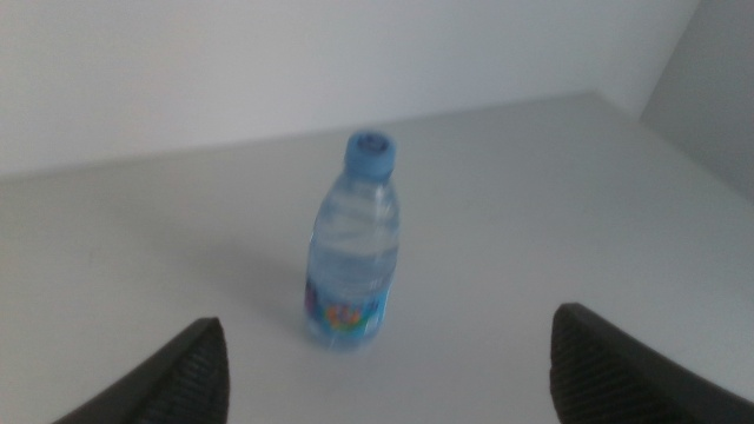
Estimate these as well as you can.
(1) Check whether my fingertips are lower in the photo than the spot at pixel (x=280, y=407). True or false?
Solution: false
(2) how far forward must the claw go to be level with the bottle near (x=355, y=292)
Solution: 22.6 cm
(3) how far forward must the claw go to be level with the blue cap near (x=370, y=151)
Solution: 21.1 cm
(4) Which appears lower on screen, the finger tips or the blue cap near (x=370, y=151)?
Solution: the finger tips
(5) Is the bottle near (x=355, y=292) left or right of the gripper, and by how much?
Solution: left: 1.9 cm
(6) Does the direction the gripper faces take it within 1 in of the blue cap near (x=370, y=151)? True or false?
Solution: true
